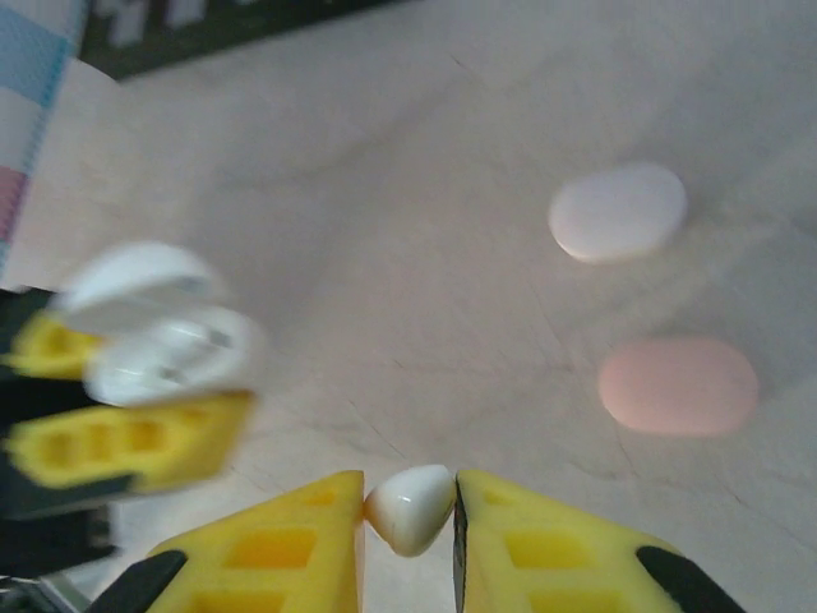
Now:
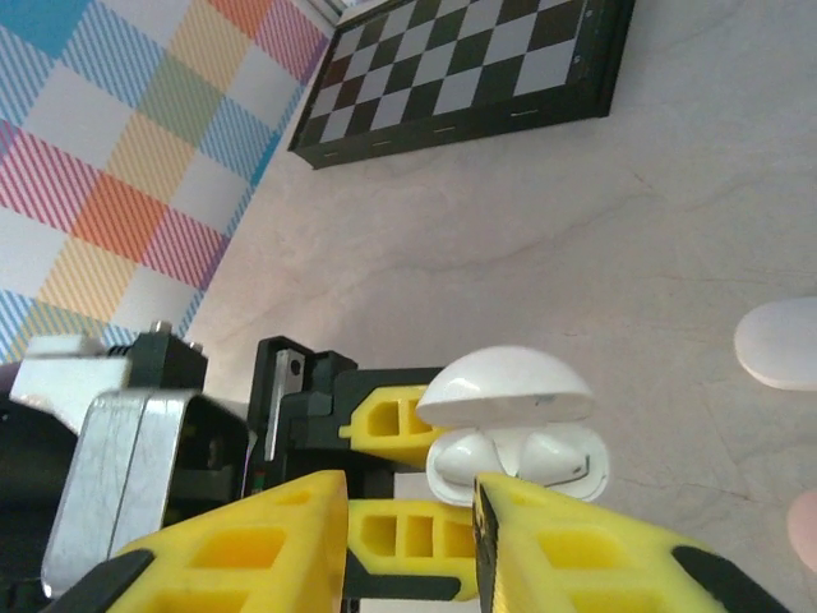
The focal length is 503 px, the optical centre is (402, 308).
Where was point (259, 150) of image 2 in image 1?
[47, 63]
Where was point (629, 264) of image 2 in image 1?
[456, 156]
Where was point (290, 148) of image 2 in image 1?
[82, 58]
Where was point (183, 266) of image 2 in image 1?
out of view
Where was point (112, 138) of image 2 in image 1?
out of view
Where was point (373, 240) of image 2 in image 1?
[194, 160]
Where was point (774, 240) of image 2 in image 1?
[582, 117]
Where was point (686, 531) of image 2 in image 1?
[521, 410]
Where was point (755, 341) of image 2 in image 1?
[567, 218]
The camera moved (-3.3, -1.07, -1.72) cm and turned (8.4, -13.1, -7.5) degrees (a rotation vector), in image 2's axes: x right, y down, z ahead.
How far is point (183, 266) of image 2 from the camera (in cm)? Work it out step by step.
In image 1: out of view, so can't triangulate
Depth ≈ 70.7 cm
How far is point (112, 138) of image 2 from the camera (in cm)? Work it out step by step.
In image 1: out of view, so can't triangulate
Depth ≈ 61.6 cm
